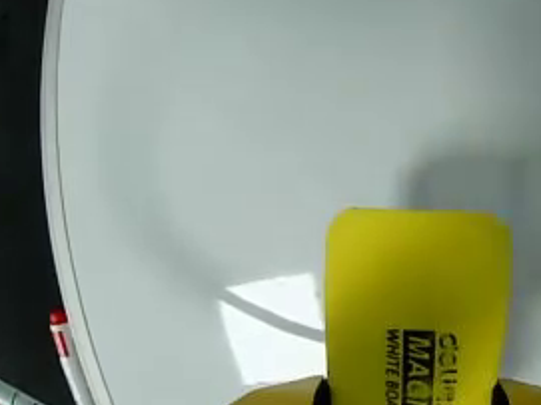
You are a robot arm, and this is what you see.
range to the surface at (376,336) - 10 cm
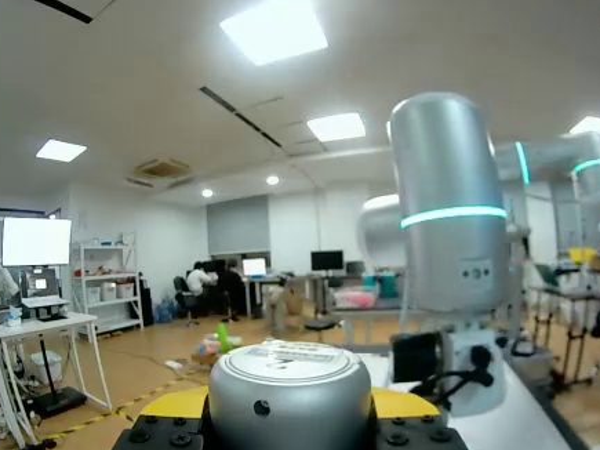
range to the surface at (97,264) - 409 cm
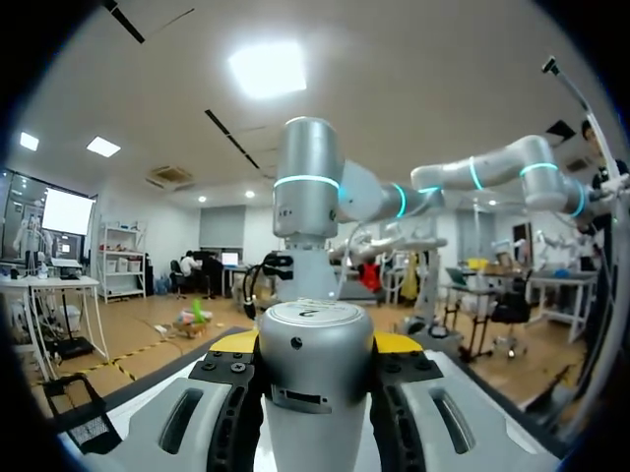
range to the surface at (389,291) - 463 cm
